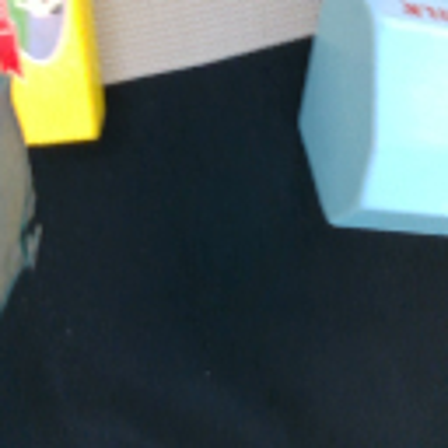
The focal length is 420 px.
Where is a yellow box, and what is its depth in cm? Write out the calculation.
Position in the image: (61, 96)
Edge pixels: (24, 72), (94, 69)
Size in the image = √((94 - 24)² + (72 - 69)²) = 70 px
Real size ≈ 2.6 cm
Distance = focal length · real size / size in the image = 420 · 2.6 / 70 = 15.6 cm
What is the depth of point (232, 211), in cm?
20.0
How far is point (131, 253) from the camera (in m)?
0.210
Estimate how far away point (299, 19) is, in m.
0.166
